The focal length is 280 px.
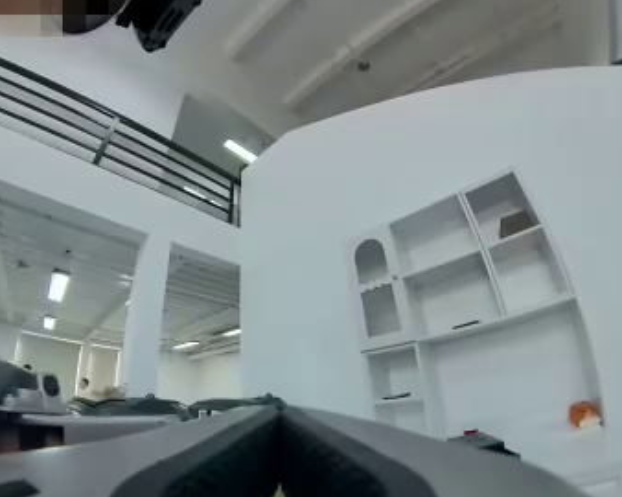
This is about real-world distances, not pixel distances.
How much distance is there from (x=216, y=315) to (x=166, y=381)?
9.348ft

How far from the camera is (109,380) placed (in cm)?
492.5

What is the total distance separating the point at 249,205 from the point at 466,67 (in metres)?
4.565

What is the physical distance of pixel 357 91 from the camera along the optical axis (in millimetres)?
4828

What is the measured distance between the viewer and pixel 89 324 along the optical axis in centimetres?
432.1

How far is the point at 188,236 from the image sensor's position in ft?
7.410

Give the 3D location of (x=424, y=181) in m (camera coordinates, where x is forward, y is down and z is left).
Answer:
(1.671, -0.423, -0.711)

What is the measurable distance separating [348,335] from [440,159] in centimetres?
124.6

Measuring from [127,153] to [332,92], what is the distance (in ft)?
12.761

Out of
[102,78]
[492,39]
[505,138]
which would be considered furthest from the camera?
[492,39]

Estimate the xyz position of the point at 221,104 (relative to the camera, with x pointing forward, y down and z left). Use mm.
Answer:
(3620, -2089, 1252)

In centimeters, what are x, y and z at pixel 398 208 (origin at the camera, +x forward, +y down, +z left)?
(172.9, -25.3, -55.7)

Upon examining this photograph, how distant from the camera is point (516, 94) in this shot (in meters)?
1.421

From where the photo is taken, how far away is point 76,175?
5.346 feet

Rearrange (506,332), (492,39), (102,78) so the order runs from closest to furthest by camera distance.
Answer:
(506,332)
(102,78)
(492,39)

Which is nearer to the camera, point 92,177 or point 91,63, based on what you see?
point 92,177

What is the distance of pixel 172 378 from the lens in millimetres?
5621

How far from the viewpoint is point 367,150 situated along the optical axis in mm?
2081

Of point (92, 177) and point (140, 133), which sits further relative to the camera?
point (140, 133)

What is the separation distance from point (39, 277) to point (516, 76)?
524.7 centimetres

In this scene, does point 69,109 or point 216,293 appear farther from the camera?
point 216,293

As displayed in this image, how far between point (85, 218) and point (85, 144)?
85.3 centimetres

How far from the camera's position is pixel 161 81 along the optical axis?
3182 millimetres
